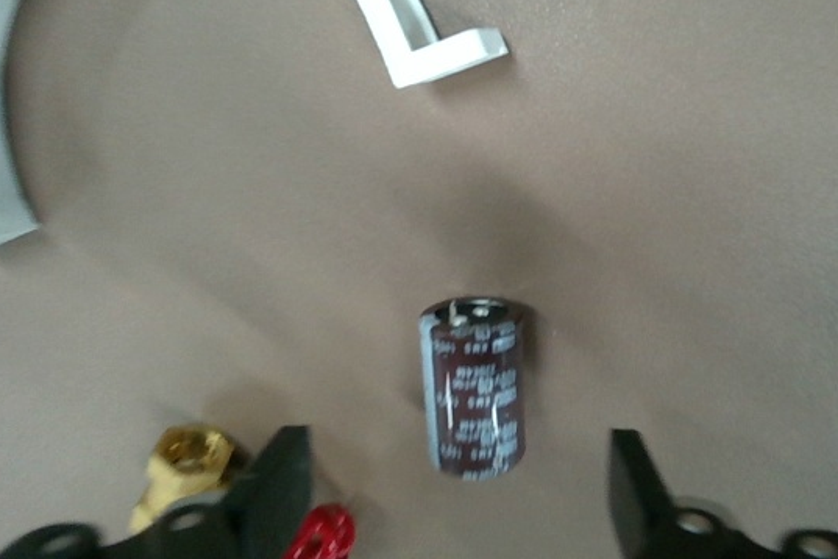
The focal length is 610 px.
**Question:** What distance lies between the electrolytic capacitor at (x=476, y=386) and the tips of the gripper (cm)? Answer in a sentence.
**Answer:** Right now, the electrolytic capacitor at (x=476, y=386) is 2.3 centimetres from the gripper tips.

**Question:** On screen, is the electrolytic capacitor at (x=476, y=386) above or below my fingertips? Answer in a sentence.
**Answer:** In the frame, the electrolytic capacitor at (x=476, y=386) is above the fingertips.

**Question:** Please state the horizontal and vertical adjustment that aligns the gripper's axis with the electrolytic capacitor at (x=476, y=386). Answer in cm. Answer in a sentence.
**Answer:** The sideways and vertical offset from the gripper's axis to the electrolytic capacitor at (x=476, y=386) is 0.5 centimetres right and 2.1 centimetres up.

